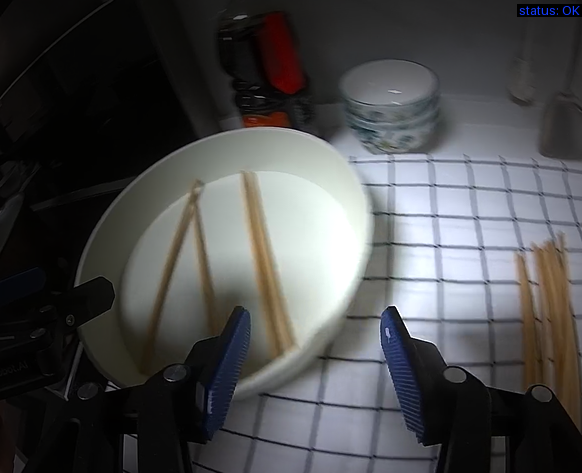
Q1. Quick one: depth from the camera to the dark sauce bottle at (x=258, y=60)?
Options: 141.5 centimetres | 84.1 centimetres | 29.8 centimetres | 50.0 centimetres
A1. 29.8 centimetres

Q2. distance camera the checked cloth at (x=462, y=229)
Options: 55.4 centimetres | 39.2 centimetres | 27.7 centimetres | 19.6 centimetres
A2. 27.7 centimetres

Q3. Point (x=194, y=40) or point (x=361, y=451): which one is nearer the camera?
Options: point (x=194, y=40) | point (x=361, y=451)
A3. point (x=361, y=451)

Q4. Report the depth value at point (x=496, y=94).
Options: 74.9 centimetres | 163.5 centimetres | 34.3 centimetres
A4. 34.3 centimetres

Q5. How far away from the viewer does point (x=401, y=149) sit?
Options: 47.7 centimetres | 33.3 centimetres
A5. 33.3 centimetres

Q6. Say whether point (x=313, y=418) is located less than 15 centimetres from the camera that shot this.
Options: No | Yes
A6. No

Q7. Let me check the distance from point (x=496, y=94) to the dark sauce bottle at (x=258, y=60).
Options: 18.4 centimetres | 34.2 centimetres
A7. 34.2 centimetres

